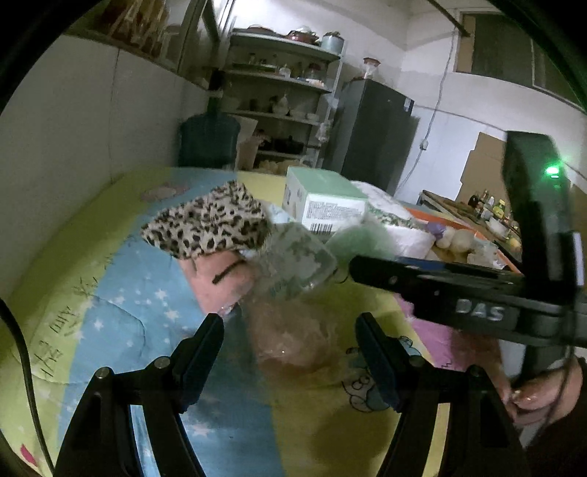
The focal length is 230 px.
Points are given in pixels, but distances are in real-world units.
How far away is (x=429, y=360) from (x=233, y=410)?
0.147 m

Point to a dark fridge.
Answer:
[374,136]

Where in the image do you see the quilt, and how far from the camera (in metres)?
[110, 312], 0.118 metres

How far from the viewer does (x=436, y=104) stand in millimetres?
1434

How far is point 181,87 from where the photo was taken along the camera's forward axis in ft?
1.993

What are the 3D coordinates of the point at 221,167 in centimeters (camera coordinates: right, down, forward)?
(-30.3, -38.4, 88.7)

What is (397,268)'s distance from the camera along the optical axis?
11.9cm

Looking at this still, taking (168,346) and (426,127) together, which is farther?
(426,127)

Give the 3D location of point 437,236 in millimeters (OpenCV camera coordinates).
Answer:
(236, -33, 310)

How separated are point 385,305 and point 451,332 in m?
0.079

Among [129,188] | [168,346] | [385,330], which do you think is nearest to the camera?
[168,346]

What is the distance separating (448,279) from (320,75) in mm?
2339

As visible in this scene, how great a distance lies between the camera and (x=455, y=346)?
0.154m

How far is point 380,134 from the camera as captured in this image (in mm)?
1704

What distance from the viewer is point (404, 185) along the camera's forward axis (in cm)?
203.9

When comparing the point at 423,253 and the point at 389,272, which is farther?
the point at 423,253

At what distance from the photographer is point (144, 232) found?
0.132m

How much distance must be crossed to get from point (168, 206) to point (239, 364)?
22.6 cm

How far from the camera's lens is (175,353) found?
0.074m
